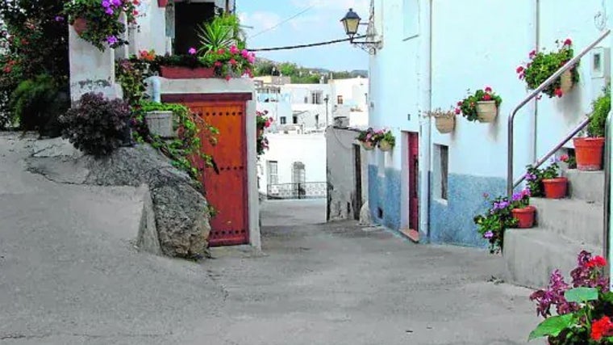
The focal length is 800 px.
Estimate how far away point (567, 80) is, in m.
9.266
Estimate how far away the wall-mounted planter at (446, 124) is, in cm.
1353.1
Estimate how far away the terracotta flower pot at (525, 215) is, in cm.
817.2
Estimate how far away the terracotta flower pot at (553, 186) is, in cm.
819.5
